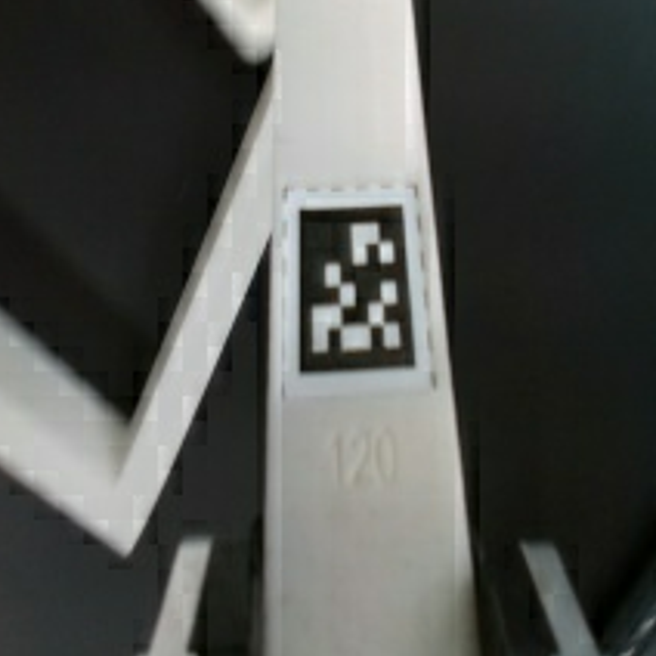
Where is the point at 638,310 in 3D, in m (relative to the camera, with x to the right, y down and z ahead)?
(0.208, -0.006, 0.324)

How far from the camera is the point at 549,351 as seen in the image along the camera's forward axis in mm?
323

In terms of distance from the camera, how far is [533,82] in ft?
0.895

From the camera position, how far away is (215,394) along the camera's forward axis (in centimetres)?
28.6

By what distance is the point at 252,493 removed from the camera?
0.311m

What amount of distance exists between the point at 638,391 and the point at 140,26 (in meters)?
0.343

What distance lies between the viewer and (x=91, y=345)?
0.268 metres

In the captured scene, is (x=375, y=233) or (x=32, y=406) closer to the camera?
(x=375, y=233)

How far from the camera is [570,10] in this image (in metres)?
0.265

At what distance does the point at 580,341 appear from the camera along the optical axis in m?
0.324

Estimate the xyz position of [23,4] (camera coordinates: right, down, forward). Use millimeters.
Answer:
(-138, -82, 223)

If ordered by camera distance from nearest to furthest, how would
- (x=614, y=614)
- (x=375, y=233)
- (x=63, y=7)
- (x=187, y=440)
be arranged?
(x=375, y=233)
(x=63, y=7)
(x=187, y=440)
(x=614, y=614)

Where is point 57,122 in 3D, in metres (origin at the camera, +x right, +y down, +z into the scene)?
(-0.130, -0.056, 0.237)

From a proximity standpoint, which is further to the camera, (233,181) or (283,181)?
(233,181)

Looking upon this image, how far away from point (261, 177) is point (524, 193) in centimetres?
16.0

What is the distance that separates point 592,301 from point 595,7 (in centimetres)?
10.6

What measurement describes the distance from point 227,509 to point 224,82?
0.150 meters

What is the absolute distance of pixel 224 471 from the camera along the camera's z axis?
0.994 feet

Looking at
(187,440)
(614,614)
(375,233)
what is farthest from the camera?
(614,614)

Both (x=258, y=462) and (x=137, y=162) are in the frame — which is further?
(x=258, y=462)

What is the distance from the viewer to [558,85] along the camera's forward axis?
0.276m

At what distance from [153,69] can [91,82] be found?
0.029 metres

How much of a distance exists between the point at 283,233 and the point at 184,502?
0.766 feet
